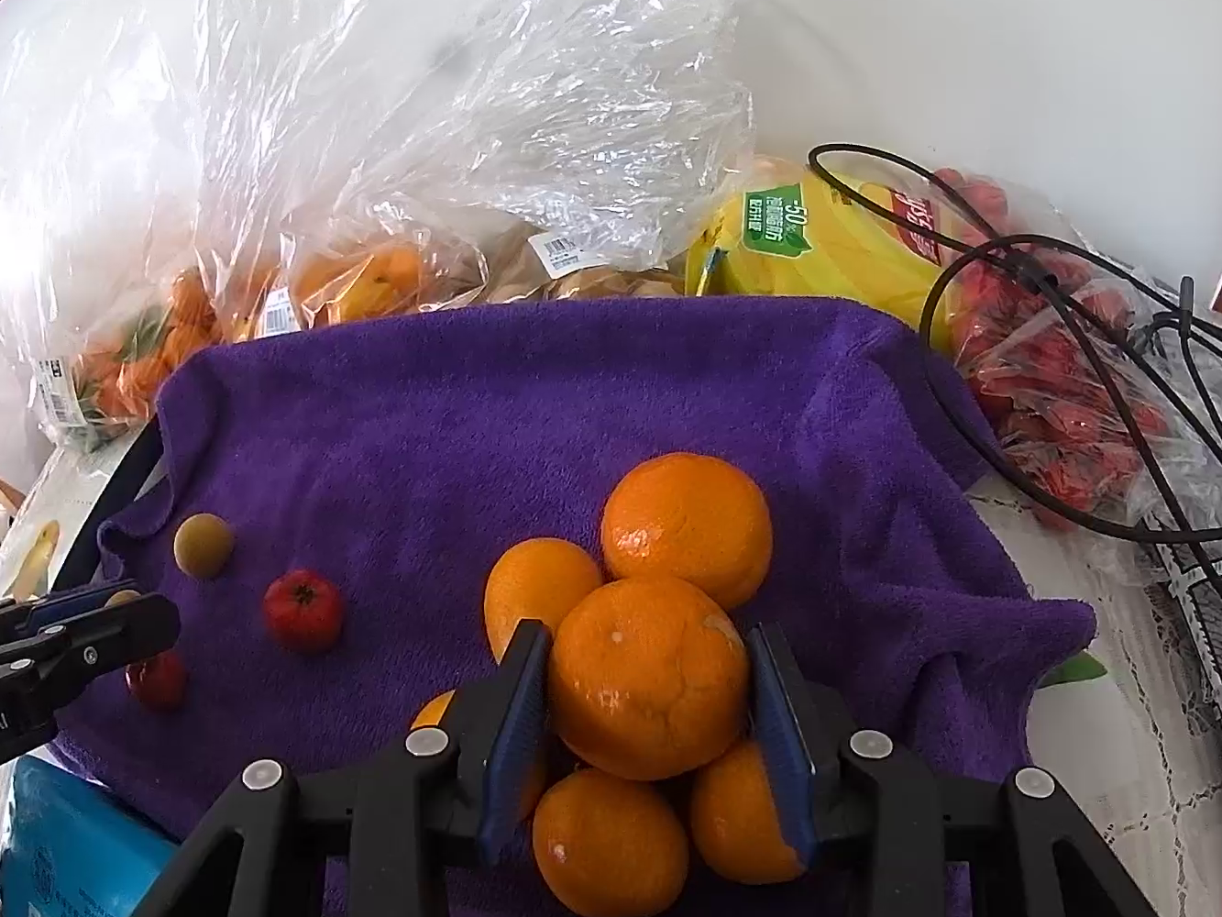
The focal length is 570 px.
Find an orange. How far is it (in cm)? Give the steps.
Position in the image: (686, 516)
Opposite edges: (608, 500), (771, 548)
Apparent span = sqrt((771 - 608)**2 + (548 - 500)**2) = 170 px
Physical span ~ 4.2 cm
Depth = focal length * physical span / apparent span = 570 * 4.2 / 170 = 14.1 cm
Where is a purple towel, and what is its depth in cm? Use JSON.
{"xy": [386, 454], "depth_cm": 20.9}
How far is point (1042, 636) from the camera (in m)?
0.102
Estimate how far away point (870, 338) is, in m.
0.172
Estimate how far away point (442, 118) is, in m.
0.194
